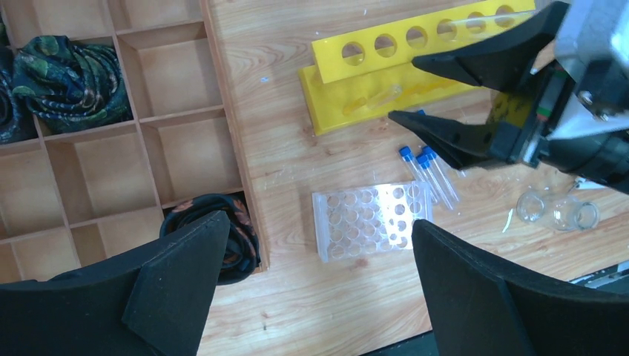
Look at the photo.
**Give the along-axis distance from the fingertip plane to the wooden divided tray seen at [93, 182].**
That'd be 131 millimetres.

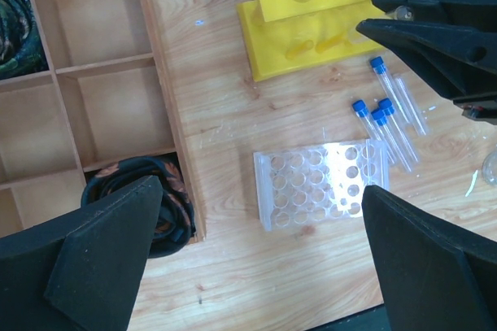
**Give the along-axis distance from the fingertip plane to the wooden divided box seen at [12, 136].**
That'd be 130 millimetres.

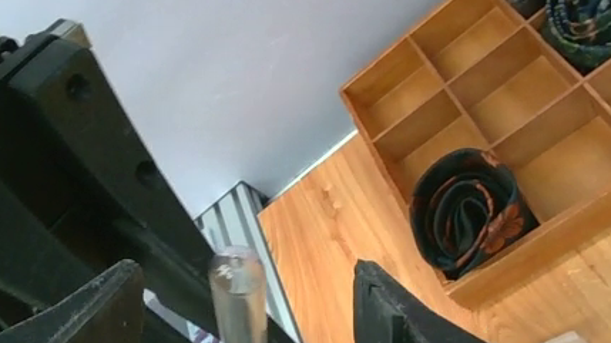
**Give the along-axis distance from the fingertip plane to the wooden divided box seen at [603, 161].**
That'd be 247 millimetres.

